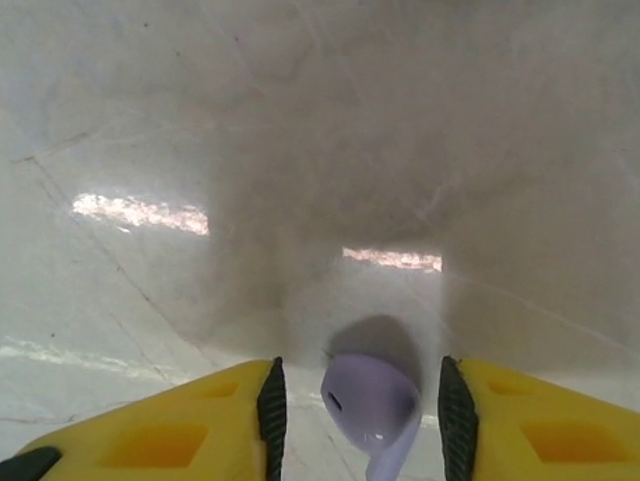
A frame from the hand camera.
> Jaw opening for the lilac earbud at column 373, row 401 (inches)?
0.6 in
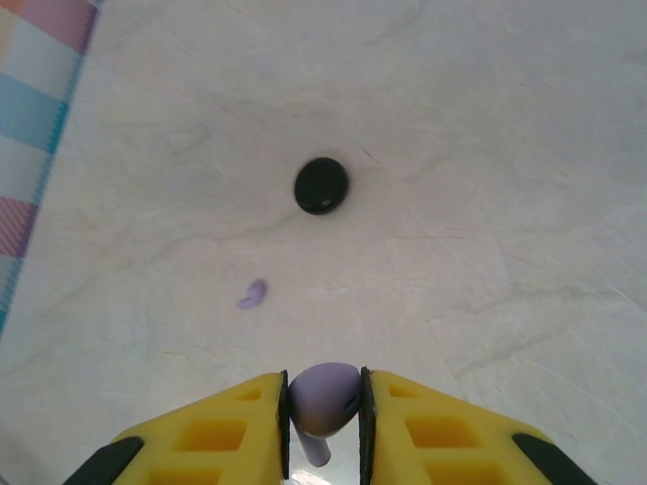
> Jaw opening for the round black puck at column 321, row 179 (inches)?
1.9 in
